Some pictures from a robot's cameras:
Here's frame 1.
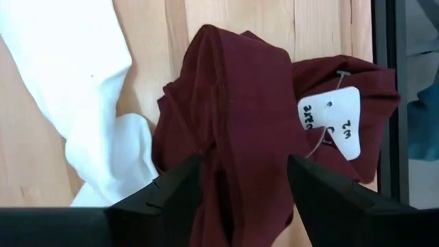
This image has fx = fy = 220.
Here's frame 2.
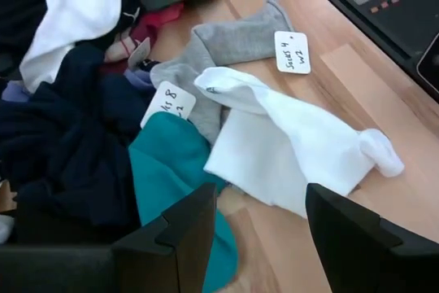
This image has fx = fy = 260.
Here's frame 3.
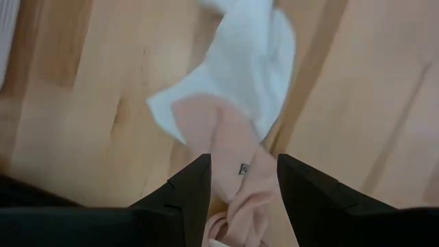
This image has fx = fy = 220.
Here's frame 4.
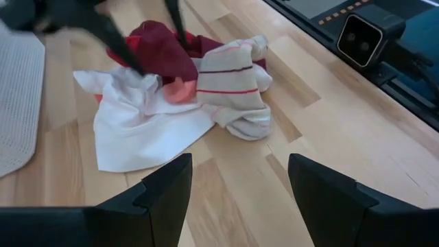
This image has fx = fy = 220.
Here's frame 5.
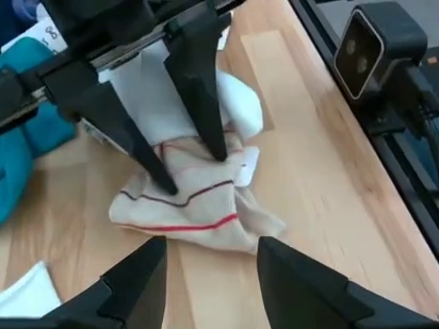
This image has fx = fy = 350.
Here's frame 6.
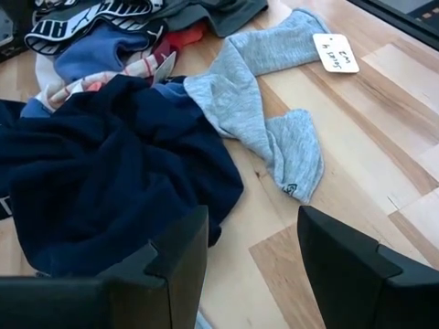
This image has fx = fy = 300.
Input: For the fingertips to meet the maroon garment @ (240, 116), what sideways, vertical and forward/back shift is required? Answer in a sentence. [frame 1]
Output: Relative to the gripper's fingertips, the maroon garment @ (240, 116) is positioned 0.0 centimetres left, 2.0 centimetres up and 1.2 centimetres forward.
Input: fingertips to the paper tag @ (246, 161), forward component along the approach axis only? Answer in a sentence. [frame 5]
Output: The approach-axis offset between the TCP and the paper tag @ (246, 161) is 10.6 centimetres.
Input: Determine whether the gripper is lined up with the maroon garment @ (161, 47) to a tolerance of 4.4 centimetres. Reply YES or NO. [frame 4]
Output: NO
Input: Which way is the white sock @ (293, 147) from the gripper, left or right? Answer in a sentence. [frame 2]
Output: Relative to the end effector, the white sock @ (293, 147) falls on the right.
